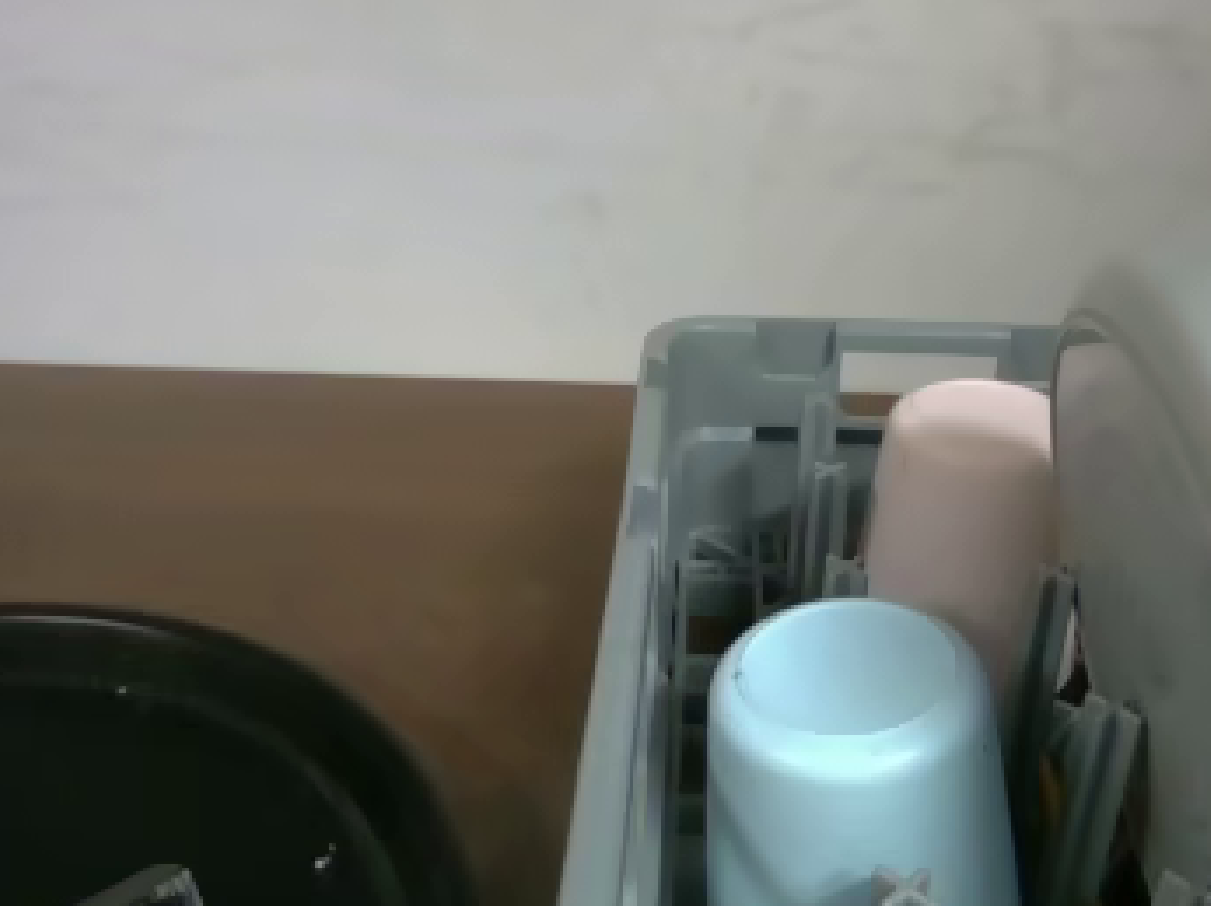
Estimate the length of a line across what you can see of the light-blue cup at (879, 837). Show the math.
True size ≈ 6.2 cm
Opposite edges: (708, 837), (1009, 837)
Apparent size = 1009 - 708 = 301 px
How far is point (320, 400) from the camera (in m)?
0.594
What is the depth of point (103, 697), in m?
0.369
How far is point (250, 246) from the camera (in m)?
0.593
